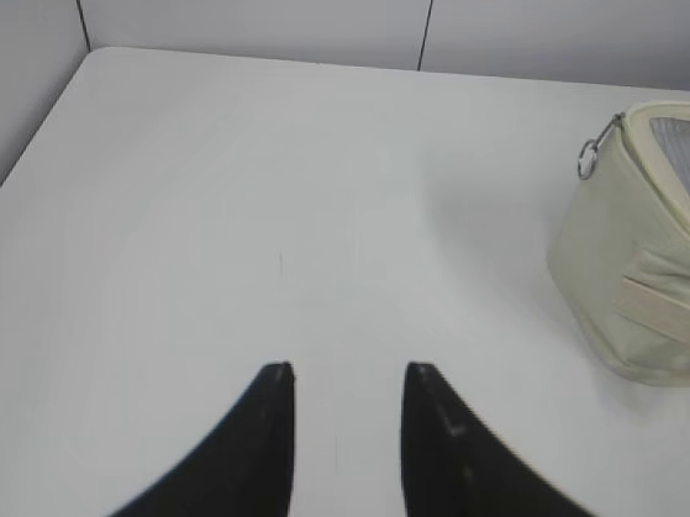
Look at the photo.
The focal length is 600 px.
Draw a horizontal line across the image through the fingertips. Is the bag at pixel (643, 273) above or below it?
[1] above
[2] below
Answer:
1
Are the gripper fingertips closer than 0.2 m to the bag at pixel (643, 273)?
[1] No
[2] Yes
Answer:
1
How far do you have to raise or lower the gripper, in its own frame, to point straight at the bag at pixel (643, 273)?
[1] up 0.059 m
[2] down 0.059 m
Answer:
2
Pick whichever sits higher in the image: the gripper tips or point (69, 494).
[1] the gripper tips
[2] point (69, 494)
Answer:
1
